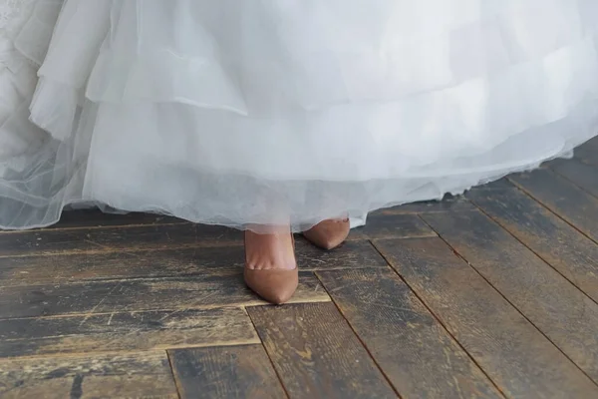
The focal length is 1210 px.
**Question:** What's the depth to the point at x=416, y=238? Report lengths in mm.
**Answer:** approximately 1957 mm

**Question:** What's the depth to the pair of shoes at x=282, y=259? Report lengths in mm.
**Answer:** approximately 1766 mm

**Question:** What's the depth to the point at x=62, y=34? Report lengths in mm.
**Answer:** approximately 1776 mm

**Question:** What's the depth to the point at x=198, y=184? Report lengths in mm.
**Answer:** approximately 1697 mm

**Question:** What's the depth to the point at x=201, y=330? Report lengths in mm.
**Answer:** approximately 1659 mm

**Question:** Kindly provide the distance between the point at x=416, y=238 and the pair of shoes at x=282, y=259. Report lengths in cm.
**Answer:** approximately 28.8 cm

